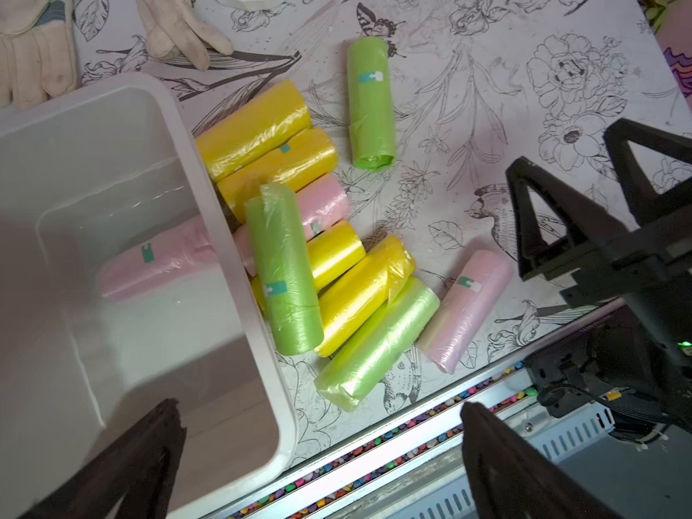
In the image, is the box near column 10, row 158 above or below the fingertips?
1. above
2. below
1
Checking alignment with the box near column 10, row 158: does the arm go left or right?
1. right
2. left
2
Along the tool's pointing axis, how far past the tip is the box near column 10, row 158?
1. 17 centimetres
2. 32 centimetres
1
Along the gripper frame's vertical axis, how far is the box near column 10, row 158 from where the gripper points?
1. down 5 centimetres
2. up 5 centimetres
2
